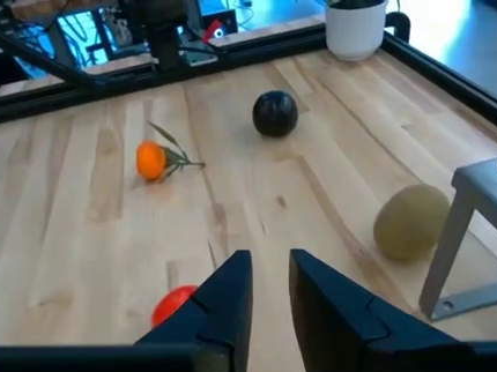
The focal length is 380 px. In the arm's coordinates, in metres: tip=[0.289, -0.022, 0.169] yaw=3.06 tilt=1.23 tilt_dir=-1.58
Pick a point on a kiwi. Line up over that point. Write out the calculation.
Kiwi: at (413, 223)
Going straight down, the gripper lands: below the image
Gap right in the image ~ 0.099 m
Gap up in the image ~ 0.149 m
Image right, in the arm's axes = (cos(yaw), sin(yaw)) = (cos(3.06), sin(3.06)) = (-0.997, 0.082)
Image up, in the arm's axes = (-sin(yaw), cos(yaw)) = (-0.082, -0.997)
Move = gap right * image right + gap up * image up = 0.099 * (-0.997, 0.082) + 0.149 * (-0.082, -0.997) = (-0.111, -0.140) m
New position = tip + move = (0.289, -0.022) + (-0.111, -0.140) = (0.178, -0.162) m
Distance to move = sqrt((-0.111)**2 + (-0.140)**2) = 0.179 m
Lined up before the move (within 0.02 m)? 0.179 >= 0.02, so no
